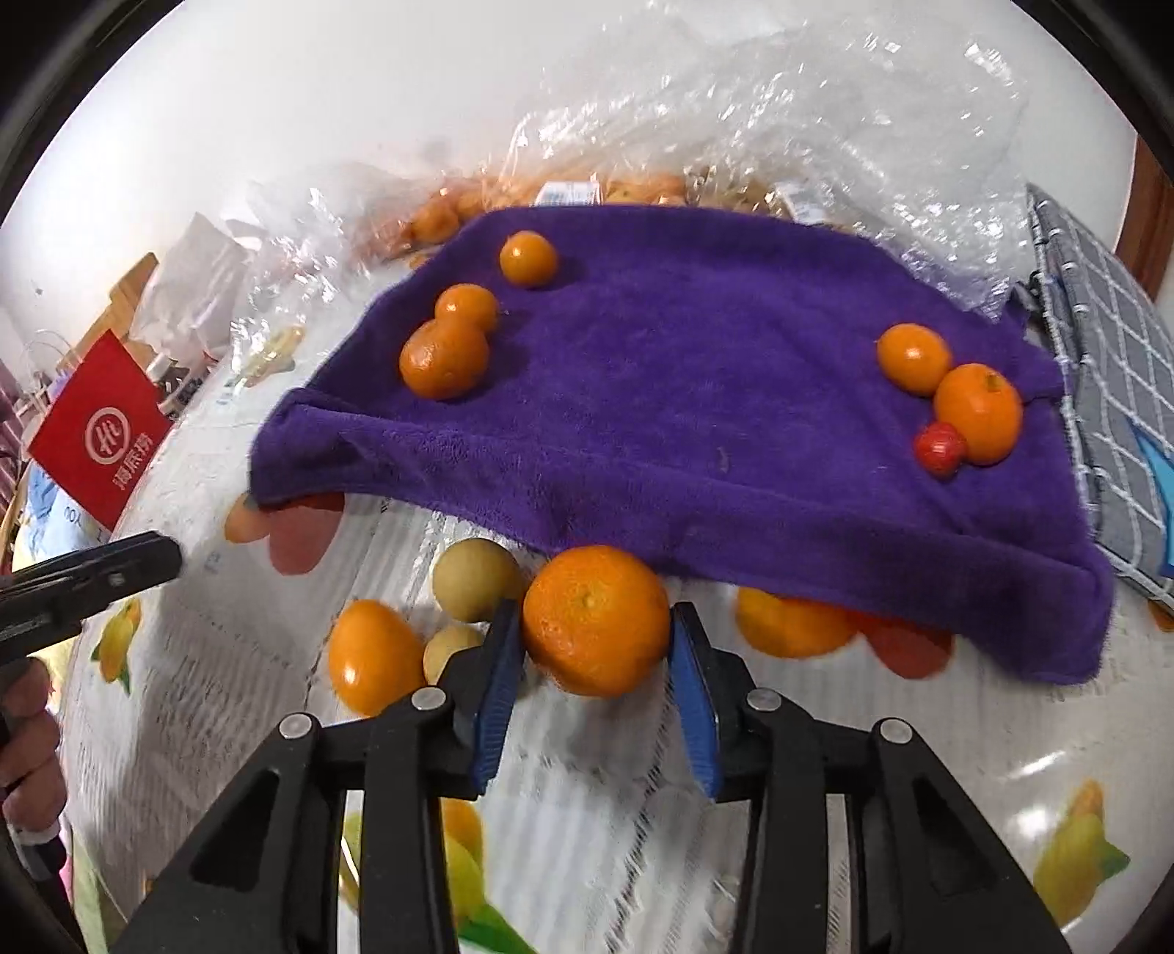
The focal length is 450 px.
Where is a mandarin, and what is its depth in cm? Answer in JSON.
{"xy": [596, 621], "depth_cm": 10.3}
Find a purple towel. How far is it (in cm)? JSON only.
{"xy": [698, 382], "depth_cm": 18.5}
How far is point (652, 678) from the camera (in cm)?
12.7
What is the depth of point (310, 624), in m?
0.146
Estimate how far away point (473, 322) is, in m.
0.195
